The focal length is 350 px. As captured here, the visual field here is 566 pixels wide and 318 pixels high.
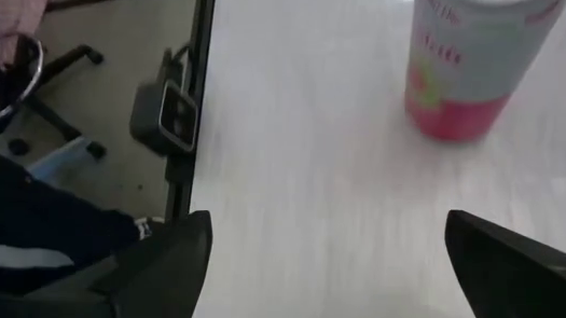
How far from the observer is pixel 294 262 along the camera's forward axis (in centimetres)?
24.0

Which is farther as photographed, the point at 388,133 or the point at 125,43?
the point at 125,43

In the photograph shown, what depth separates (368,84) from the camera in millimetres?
282

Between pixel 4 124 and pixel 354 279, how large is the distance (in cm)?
194.1

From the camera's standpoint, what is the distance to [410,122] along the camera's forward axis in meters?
0.259

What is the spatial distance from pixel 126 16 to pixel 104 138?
2.185 ft

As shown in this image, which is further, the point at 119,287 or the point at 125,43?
the point at 125,43

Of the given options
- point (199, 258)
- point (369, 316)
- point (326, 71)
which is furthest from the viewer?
point (326, 71)

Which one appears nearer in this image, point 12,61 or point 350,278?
point 350,278

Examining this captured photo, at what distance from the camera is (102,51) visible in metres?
1.691

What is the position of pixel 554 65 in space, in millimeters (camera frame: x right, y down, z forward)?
(199, -69, 248)

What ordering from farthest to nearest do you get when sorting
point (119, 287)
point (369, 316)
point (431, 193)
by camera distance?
1. point (431, 193)
2. point (369, 316)
3. point (119, 287)

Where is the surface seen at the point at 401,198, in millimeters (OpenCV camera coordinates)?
(82, 28, 238)

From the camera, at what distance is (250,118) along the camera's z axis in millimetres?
298

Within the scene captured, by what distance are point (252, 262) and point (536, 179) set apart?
0.199 m

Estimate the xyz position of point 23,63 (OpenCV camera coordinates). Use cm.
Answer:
(-123.2, -45.4, 172.8)

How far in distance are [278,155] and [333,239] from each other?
79 millimetres

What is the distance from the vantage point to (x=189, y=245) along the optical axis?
0.289 feet

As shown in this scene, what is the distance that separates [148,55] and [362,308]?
162.3 cm

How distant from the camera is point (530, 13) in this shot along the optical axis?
0.139 metres

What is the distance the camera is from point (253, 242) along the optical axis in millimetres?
254

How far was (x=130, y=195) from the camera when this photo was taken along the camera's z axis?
4.339 feet

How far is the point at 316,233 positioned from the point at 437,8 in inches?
6.17
